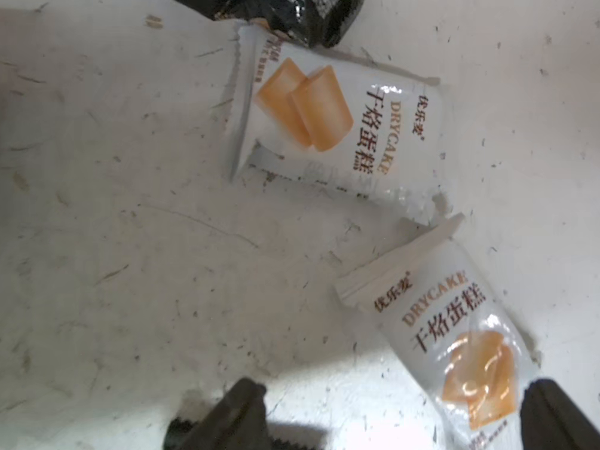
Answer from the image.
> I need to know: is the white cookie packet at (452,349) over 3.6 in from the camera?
yes
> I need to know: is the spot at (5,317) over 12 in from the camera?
no
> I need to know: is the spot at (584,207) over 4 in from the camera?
yes
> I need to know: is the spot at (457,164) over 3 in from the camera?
yes
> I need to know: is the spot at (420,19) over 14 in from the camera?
no
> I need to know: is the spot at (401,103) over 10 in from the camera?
no
